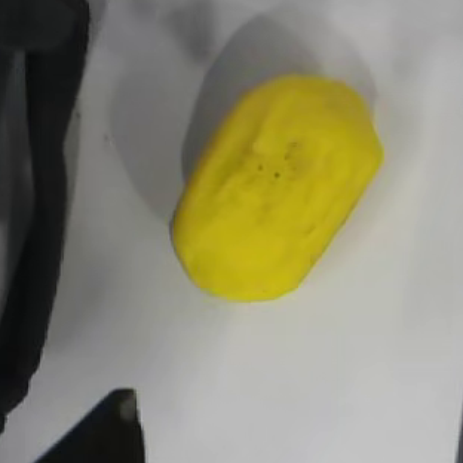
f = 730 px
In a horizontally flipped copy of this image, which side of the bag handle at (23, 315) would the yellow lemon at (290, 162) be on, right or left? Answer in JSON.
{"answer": "left"}

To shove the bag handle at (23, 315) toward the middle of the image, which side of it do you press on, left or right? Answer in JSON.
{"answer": "left"}

